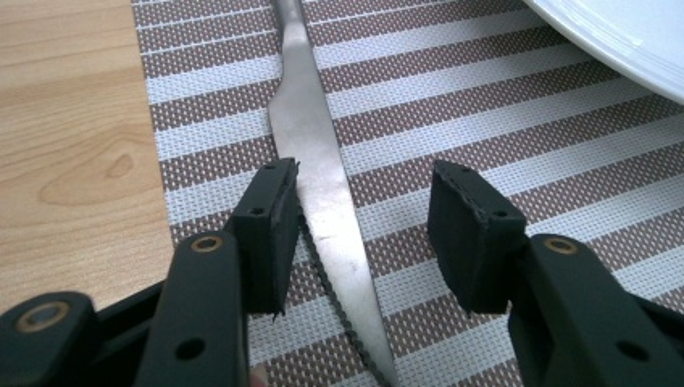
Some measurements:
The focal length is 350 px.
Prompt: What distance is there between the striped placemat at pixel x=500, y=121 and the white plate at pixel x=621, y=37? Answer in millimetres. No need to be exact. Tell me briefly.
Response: 45 millimetres

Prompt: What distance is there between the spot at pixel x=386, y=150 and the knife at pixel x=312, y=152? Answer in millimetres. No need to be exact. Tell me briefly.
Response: 26 millimetres

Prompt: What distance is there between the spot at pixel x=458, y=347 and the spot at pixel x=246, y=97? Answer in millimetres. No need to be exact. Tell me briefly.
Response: 108 millimetres

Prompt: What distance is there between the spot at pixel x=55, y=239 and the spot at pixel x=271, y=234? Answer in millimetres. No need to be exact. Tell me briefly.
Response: 76 millimetres

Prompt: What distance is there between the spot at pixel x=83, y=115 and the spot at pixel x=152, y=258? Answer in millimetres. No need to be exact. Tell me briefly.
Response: 58 millimetres

